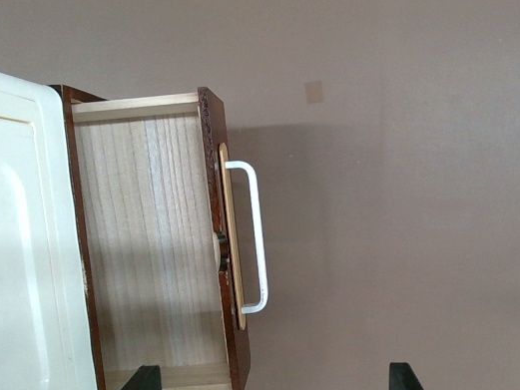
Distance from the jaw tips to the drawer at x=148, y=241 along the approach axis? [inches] 10.6 inches.
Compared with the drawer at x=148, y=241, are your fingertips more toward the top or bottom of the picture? Bottom.
